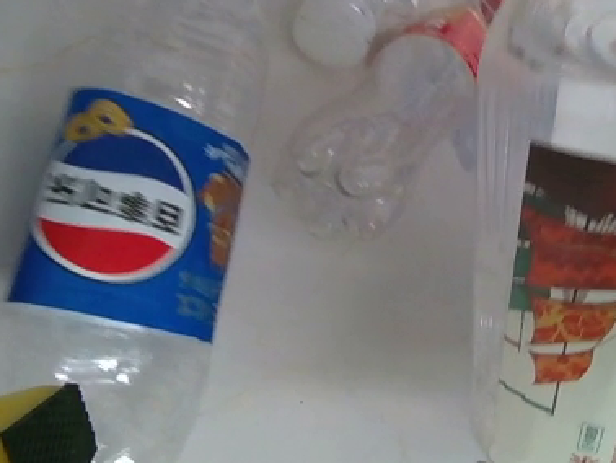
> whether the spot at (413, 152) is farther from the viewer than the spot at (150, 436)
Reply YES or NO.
YES
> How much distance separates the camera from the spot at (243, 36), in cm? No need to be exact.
32 centimeters
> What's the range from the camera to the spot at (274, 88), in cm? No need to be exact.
33 centimeters
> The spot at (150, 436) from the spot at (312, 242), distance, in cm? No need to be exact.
12 centimeters
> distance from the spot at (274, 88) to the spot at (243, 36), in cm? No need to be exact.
3 centimeters
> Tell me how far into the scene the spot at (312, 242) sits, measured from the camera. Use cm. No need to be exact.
33 centimeters
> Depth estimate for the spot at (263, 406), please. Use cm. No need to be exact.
30 centimeters
